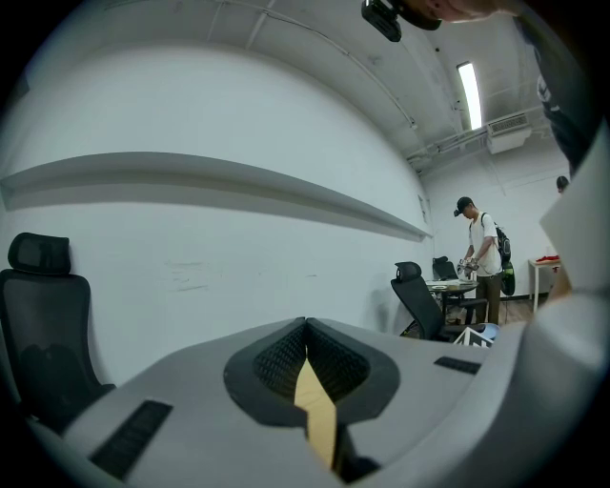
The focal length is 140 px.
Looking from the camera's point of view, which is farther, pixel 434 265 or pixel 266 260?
pixel 434 265

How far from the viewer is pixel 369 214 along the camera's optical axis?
3.973ft

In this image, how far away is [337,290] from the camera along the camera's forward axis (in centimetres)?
92.1

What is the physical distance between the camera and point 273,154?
2.021 ft

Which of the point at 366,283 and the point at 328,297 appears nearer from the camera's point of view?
the point at 328,297

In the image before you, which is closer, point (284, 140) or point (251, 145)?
point (251, 145)

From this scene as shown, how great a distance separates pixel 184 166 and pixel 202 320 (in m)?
0.66

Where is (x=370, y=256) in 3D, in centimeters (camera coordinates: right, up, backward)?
(56.5, -10.2, -117.2)

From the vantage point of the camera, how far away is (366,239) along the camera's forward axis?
1165mm

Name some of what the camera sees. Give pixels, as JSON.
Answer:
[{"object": "long ceiling strip light", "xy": [469, 94]}]

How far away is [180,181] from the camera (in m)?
0.49

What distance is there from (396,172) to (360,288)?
1.67 m

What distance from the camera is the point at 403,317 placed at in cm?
150.2

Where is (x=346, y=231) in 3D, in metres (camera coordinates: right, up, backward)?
(0.309, 0.103, -1.035)

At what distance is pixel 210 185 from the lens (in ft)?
1.88

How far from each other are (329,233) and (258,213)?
0.47 metres

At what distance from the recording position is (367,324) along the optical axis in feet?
3.50

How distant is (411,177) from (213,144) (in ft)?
9.89
